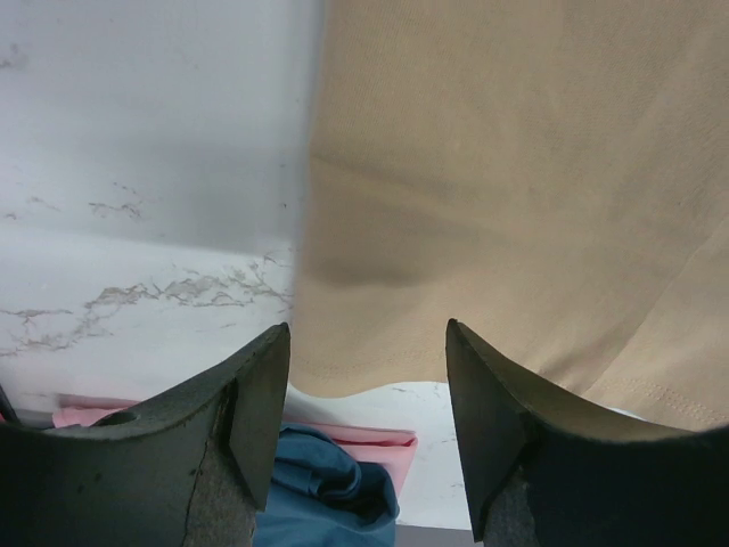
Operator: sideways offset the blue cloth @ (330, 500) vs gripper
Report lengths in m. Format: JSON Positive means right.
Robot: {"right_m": -0.021}
